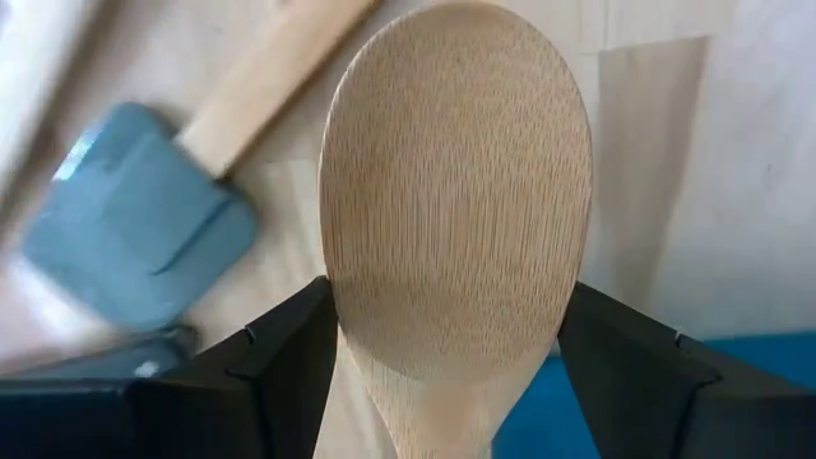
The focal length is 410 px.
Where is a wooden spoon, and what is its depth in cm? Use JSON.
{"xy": [454, 218], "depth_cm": 8.5}
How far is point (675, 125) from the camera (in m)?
0.124
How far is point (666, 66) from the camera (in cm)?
11.9
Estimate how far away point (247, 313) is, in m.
0.159
